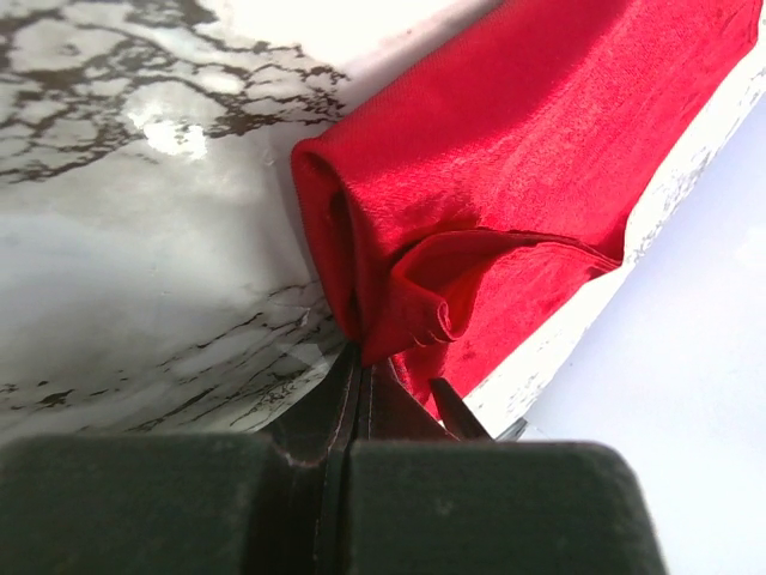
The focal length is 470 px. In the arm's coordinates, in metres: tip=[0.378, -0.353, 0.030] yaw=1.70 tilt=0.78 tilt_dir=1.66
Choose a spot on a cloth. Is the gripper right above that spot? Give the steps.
Cloth: at (467, 198)
Spot straight below the gripper: (347, 335)
Gap right in the picture ≈ 0.037 m
Gap up in the picture ≈ 0.043 m
Picture right, in the arm's axes = (cos(yaw), sin(yaw)) = (cos(1.70), sin(1.70)) = (-0.129, 0.992)
Picture up, in the arm's axes = (-sin(yaw), cos(yaw)) = (-0.992, -0.129)
Move = gap right × picture right + gap up × picture up = 0.037 × (-0.129, 0.992) + 0.043 × (-0.992, -0.129) = (-0.047, 0.031) m
Goal = tip + move = (0.378, -0.353) + (-0.047, 0.031) = (0.331, -0.322) m
Distance to move = √((-0.047)² + 0.031²) = 0.056 m
Lined up (within 0.02 m)? 0.056 ≥ 0.02, so no
